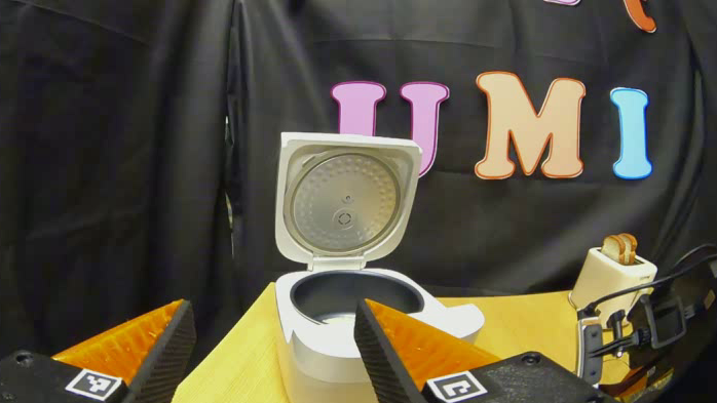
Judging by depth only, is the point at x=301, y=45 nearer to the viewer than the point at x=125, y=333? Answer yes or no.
No
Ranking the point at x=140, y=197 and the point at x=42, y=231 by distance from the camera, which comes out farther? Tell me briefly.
The point at x=140, y=197 is the more distant one.
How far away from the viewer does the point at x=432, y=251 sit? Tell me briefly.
The depth is 90.1 centimetres.
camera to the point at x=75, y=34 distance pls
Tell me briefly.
Approximately 29.3 centimetres.
